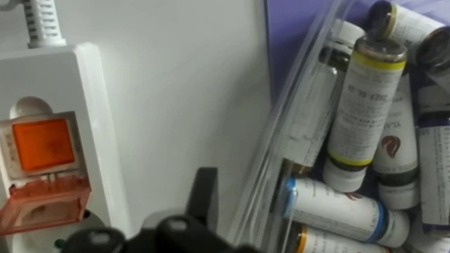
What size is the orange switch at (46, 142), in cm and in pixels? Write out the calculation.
Real span ≈ 2.1 cm
Opposite edges: (17, 149), (70, 138)
Apparent span = √((70 − 17)² + (149 − 138)²) = 54 px
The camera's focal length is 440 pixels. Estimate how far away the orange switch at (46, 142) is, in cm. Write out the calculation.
Depth = focal length × real span ÷ apparent span = 440 × 2.1 ÷ 54 = 17.1 cm
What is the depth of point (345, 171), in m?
0.222
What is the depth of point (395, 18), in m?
0.211
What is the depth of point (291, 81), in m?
0.222
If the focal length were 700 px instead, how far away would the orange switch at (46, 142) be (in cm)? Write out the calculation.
Depth = focal length × real span ÷ apparent span = 700 × 2.1 ÷ 54 = 27.2 cm
